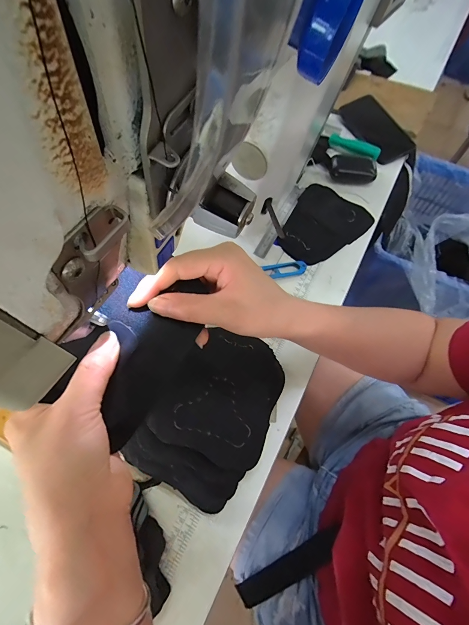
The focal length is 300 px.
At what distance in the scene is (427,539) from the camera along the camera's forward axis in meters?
0.218

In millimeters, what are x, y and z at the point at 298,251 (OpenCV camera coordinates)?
(103, -98, 482)

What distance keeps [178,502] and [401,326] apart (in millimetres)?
316

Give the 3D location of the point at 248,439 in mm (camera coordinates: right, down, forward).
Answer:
(15, 135, 319)

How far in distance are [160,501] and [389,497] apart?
9.41 inches

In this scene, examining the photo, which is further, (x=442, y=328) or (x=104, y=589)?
(x=442, y=328)

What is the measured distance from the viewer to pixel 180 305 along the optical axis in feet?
0.724

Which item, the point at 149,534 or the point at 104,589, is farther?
the point at 149,534

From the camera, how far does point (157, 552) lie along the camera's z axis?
312 mm

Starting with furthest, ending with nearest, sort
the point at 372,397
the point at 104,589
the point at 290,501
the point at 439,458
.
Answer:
the point at 372,397 → the point at 290,501 → the point at 439,458 → the point at 104,589

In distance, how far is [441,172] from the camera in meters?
0.988

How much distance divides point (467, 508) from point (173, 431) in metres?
0.243

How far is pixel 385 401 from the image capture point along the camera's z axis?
0.527 metres

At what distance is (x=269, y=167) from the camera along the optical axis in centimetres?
35.2

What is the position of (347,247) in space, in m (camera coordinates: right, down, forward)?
(0.184, -0.105, 0.488)

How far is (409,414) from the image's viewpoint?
1.717ft

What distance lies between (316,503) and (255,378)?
0.266 meters

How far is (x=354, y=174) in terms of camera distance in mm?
555

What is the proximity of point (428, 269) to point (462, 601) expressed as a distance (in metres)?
0.553

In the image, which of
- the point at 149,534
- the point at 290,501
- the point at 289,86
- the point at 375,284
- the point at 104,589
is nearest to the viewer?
the point at 104,589

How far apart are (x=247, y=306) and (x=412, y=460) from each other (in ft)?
0.631

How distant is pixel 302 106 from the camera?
11.63 inches

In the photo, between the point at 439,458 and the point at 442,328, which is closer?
the point at 439,458
